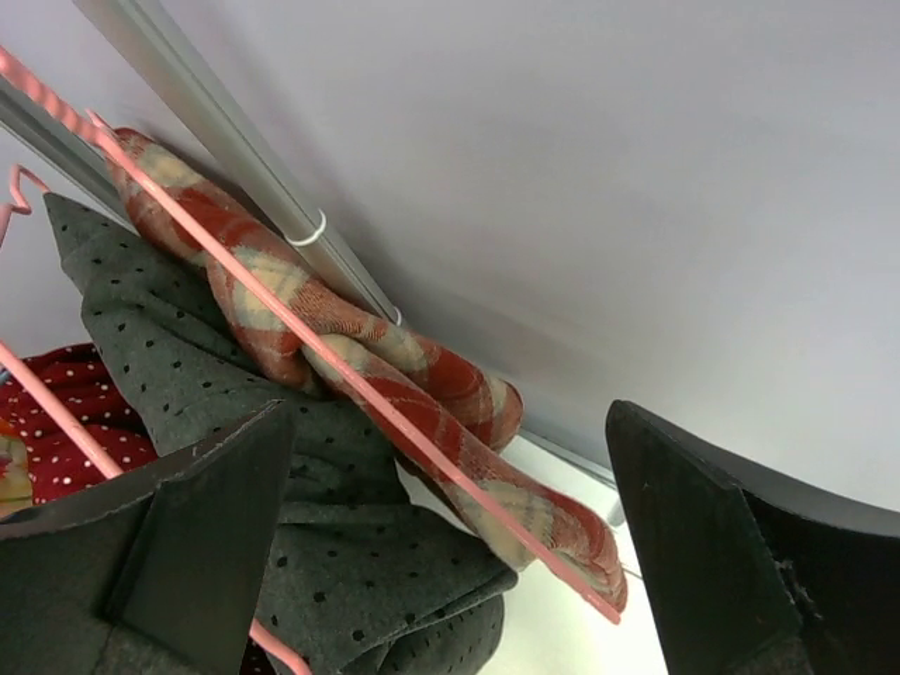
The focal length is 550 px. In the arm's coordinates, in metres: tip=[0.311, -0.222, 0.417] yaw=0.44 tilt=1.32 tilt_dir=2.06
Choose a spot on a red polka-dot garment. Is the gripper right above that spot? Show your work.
Red polka-dot garment: pixel (73, 371)
Where the gripper would land: (494, 479)
Gap right in the picture ≈ -0.261 m
Gap up in the picture ≈ 0.083 m
Picture right, in the arm's axes = (cos(yaw), sin(yaw)) = (cos(0.44), sin(0.44)) = (0.905, 0.426)
Picture up, in the arm's axes = (-sin(yaw), cos(yaw)) = (-0.426, 0.905)
Move = gap right × picture right + gap up × picture up = -0.261 × (0.905, 0.426) + 0.083 × (-0.426, 0.905) = (-0.272, -0.036) m
New position = tip + move = (0.311, -0.222) + (-0.272, -0.036) = (0.039, -0.258) m
Distance to move = √((-0.272)² + (-0.036)²) = 0.274 m
Lined up (within 0.02 m)? 0.274 ≥ 0.02, so no
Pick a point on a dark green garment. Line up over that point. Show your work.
Dark green garment: pixel (376, 587)
Where the gripper would land: (494, 479)
Gap right in the picture ≈ -0.050 m
Gap up in the picture ≈ -0.040 m
Picture right, in the arm's axes = (cos(yaw), sin(yaw)) = (cos(0.44), sin(0.44)) = (0.905, 0.426)
Picture up, in the arm's axes = (-sin(yaw), cos(yaw)) = (-0.426, 0.905)
Move = gap right × picture right + gap up × picture up = -0.050 × (0.905, 0.426) + (-0.040) × (-0.426, 0.905) = (-0.028, -0.058) m
New position = tip + move = (0.311, -0.222) + (-0.028, -0.058) = (0.283, -0.280) m
Distance to move = √((-0.028)² + (-0.058)²) = 0.064 m
Lined up before the move (within 0.02 m)? 0.064 ≥ 0.02, so no
